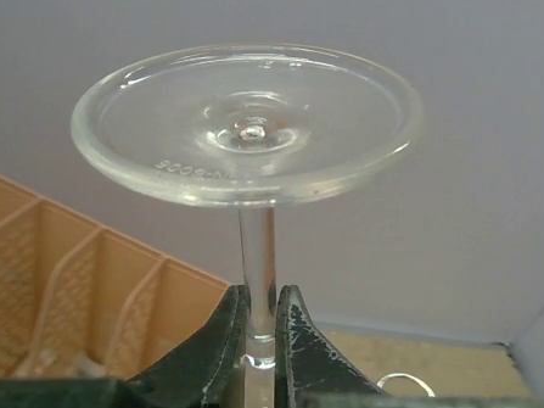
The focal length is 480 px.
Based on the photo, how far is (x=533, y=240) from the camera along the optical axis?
0.85m

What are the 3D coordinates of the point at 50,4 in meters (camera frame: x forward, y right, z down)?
(0.556, -0.254, -0.229)

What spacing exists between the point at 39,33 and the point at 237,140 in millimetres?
578

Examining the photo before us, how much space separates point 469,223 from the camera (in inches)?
31.98

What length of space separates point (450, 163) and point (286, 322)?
0.69 m

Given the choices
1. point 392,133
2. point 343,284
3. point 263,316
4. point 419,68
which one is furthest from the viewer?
point 343,284

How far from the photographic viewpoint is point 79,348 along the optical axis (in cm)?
63.6

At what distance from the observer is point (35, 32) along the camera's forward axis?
0.57 m

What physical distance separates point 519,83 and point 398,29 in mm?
206

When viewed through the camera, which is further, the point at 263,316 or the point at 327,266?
the point at 327,266

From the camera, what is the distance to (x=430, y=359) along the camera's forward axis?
917 millimetres

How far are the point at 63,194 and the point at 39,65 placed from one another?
7.63 inches

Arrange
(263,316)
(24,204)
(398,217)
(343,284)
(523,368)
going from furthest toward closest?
(523,368)
(343,284)
(398,217)
(24,204)
(263,316)

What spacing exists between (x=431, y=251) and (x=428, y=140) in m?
0.23

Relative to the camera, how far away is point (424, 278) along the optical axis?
882mm

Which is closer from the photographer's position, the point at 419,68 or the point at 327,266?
the point at 419,68

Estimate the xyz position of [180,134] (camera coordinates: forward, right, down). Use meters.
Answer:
(0.098, -0.018, -0.014)

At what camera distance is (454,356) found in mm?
945

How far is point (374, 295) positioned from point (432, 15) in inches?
20.19

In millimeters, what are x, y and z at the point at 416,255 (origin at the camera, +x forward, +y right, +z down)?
(845, 263, 93)

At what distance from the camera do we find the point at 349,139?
9.8 centimetres

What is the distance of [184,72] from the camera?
0.11 metres
